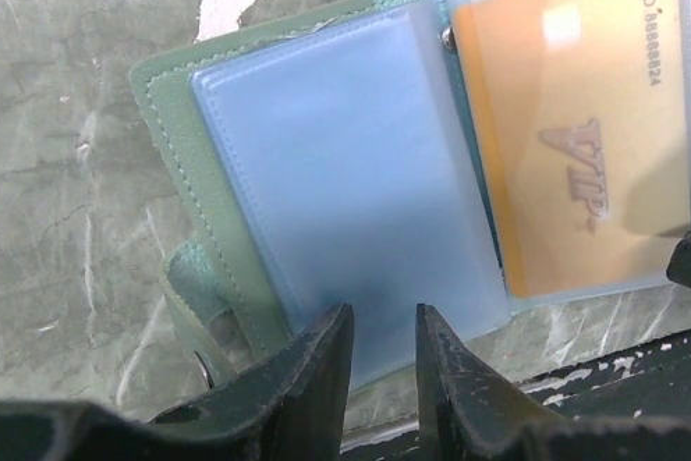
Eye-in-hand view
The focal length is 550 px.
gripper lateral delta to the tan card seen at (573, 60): 1.7 inches right.
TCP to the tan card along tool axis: 1.8 inches.
